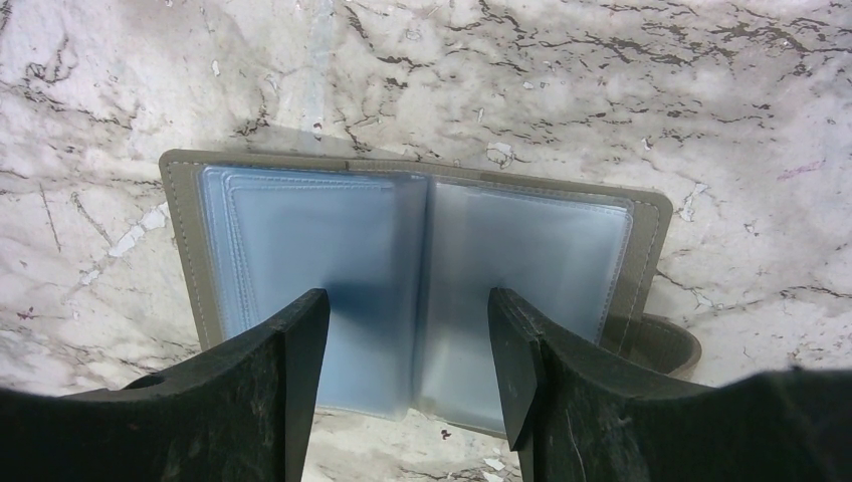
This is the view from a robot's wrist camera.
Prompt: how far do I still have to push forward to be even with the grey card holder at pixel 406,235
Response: About 1.1 cm.

